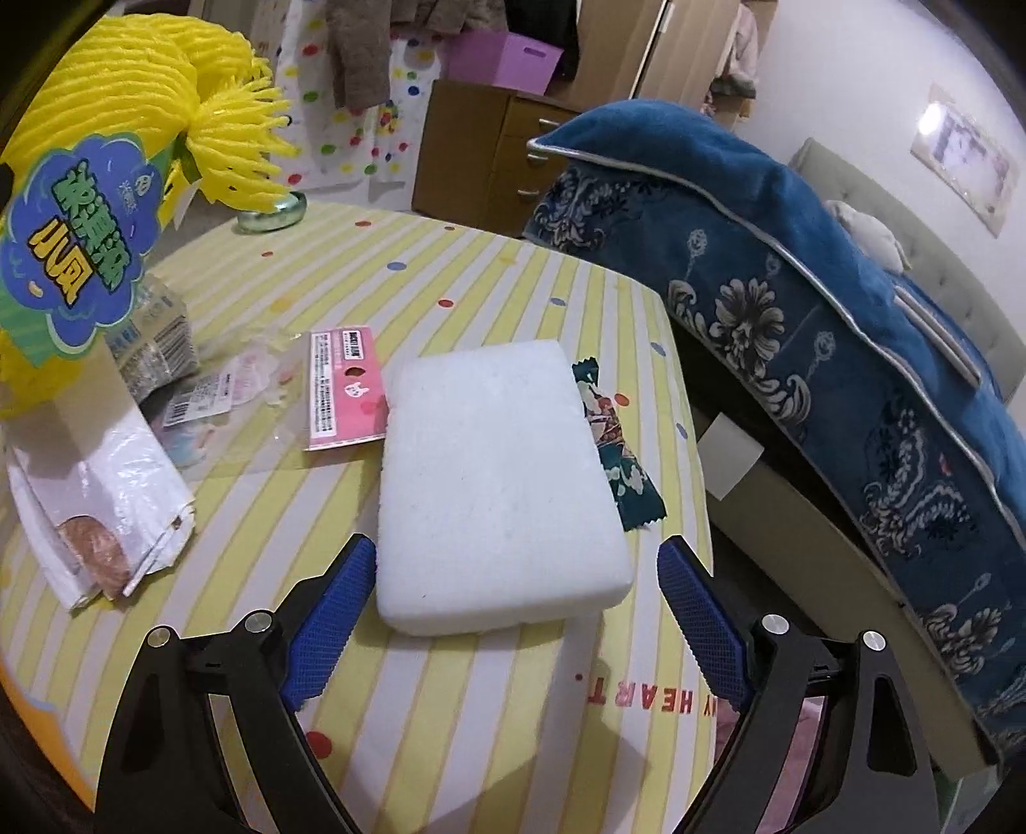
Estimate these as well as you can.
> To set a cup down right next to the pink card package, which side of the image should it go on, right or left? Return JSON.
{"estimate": "left"}
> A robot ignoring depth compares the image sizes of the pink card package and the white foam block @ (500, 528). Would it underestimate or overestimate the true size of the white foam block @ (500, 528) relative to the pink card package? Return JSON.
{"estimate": "overestimate"}
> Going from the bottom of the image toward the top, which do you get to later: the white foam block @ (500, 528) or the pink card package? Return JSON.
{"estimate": "the pink card package"}
